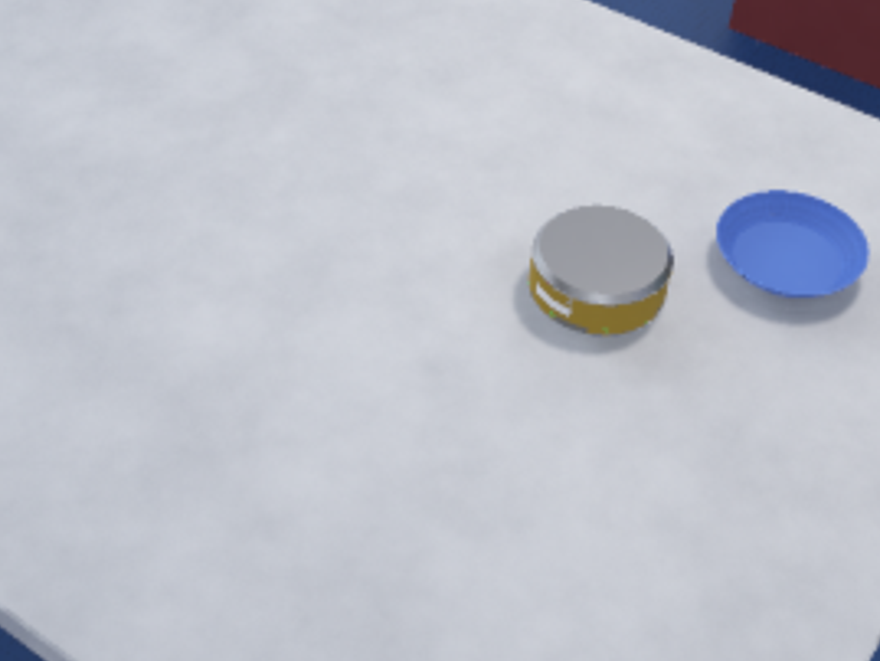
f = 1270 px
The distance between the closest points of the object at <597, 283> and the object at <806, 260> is 1.4 inches.
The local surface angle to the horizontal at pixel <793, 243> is 1 deg.
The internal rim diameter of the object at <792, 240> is 3.6 inches.
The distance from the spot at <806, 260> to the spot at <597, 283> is 6.1 inches.
